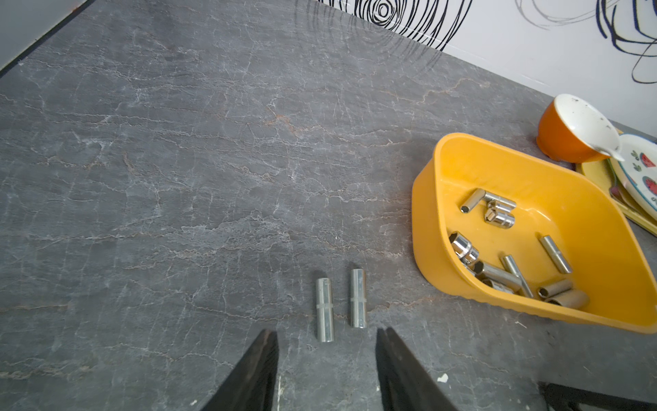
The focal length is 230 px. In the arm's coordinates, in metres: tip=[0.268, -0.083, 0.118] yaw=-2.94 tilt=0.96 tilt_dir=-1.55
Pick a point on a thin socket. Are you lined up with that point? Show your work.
Thin socket: at (551, 247)
Spot straight below the gripper: (291, 334)
Offset right in the image ≈ 0.323 m
Offset up in the image ≈ 0.093 m
Image right, in the arm's axes = (cos(yaw), sin(yaw)) = (cos(-2.94), sin(-2.94)) = (-0.980, -0.200)
Image up, in the arm's axes = (-sin(yaw), cos(yaw)) = (0.200, -0.980)
Move = offset right × image right + offset up × image up = 0.323 × (-0.980, -0.200) + 0.093 × (0.200, -0.980) = (-0.298, -0.156) m
Target = tip + move = (0.268, -0.083) + (-0.298, -0.156) = (-0.030, -0.239) m
Length of the move = √((-0.298)² + (-0.156)²) = 0.336 m
Lined up (within 0.02 m)? 0.336 ≥ 0.02, so no
